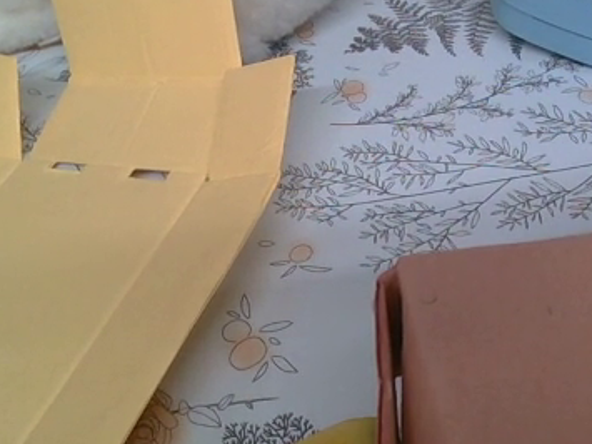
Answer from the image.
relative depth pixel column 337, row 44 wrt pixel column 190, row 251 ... 10 centimeters.
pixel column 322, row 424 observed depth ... 20 centimeters.
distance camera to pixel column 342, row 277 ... 23 centimeters.
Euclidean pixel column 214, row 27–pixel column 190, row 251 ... 10 centimeters.
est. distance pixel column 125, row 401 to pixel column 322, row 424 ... 6 centimeters.
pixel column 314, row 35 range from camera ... 33 centimeters.
